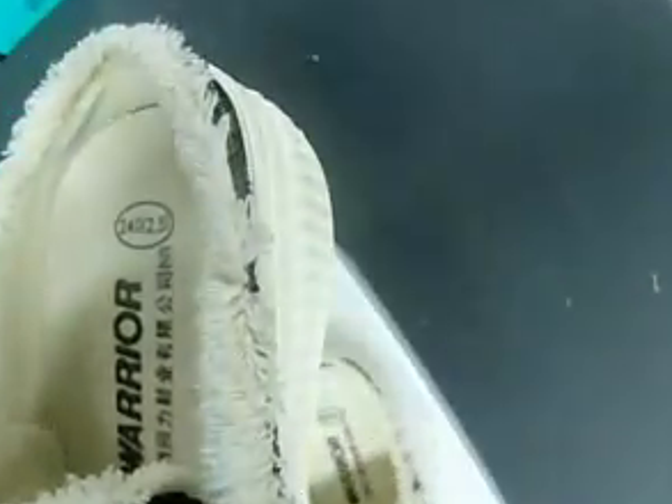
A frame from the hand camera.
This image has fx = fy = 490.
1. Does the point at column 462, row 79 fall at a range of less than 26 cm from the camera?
no
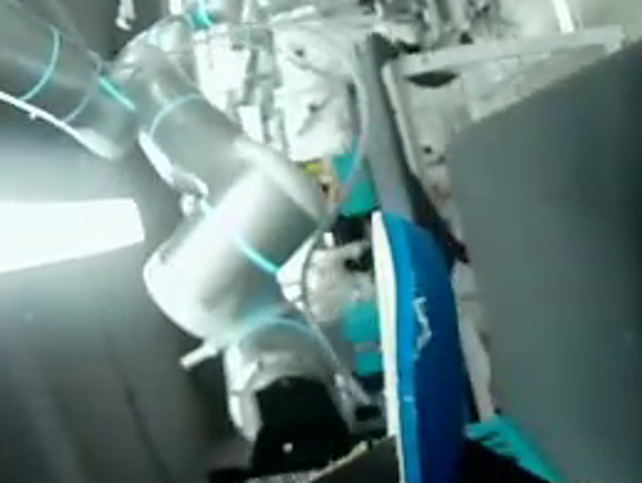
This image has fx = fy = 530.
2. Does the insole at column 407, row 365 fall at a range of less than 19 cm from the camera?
yes
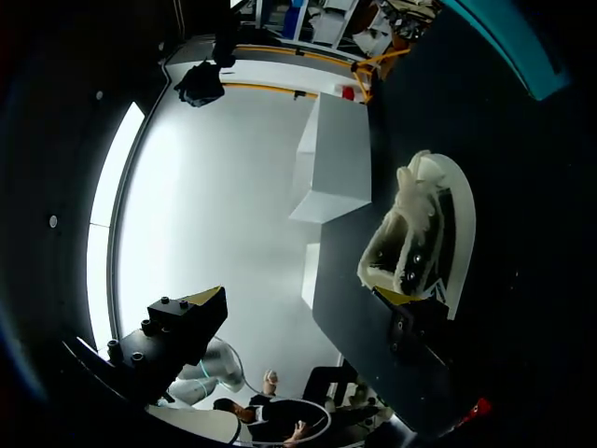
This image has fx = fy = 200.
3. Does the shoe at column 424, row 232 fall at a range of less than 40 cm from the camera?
yes
